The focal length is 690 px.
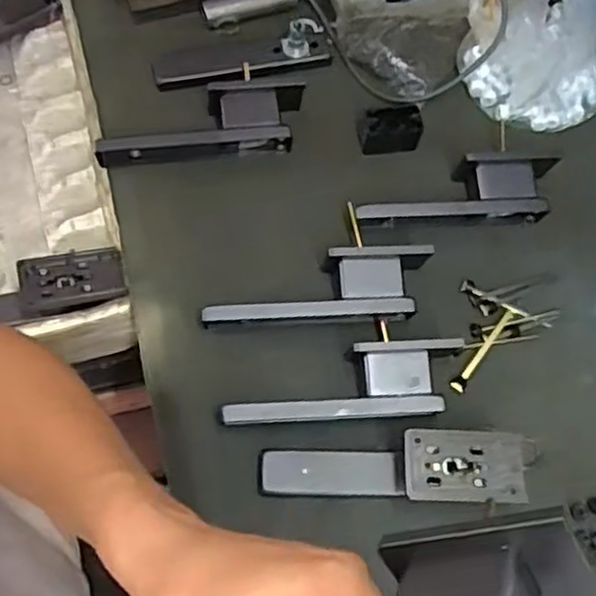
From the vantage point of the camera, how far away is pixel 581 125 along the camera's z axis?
26.22 inches

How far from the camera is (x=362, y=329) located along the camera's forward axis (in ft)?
1.85

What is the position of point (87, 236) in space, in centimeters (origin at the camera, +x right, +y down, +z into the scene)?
(-19.6, -5.7, 65.1)

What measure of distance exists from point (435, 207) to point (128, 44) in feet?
1.10

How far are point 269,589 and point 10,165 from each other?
1.917ft

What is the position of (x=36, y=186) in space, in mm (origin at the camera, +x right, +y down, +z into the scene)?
(-263, -113, 701)

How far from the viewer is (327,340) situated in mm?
563

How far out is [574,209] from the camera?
0.64 meters

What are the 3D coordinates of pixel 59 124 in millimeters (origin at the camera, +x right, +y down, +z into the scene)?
(-242, -176, 708)

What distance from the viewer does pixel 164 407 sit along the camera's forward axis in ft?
1.75

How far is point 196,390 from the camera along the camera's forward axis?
532 mm

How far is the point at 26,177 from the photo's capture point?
71.1cm

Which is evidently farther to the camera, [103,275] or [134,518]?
[103,275]

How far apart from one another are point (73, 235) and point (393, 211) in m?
0.30

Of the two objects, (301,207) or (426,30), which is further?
(426,30)

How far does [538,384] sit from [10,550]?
423mm

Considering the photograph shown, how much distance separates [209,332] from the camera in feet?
1.85

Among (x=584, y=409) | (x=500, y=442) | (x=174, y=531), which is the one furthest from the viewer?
(x=584, y=409)

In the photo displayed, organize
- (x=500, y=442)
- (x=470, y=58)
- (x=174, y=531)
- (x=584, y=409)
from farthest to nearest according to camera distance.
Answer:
(x=470, y=58)
(x=584, y=409)
(x=500, y=442)
(x=174, y=531)

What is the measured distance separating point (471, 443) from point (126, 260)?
0.32 meters

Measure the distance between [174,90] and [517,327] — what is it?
0.38 meters

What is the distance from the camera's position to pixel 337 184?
0.62 meters

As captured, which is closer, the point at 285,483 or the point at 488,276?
the point at 285,483
